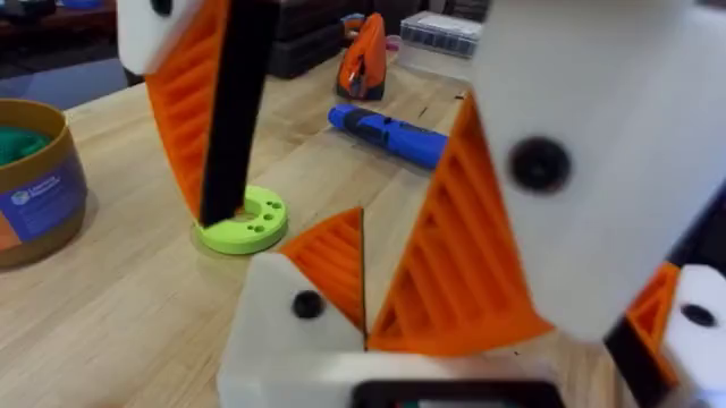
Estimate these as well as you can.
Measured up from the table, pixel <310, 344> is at 19.3 cm.
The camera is 28.3 cm above the table.
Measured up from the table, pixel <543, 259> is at 23.6 cm.
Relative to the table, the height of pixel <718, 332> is 18.3 cm.
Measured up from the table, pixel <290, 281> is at 19.2 cm.
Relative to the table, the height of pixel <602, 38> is 27.0 cm.
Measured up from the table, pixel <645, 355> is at 17.2 cm.
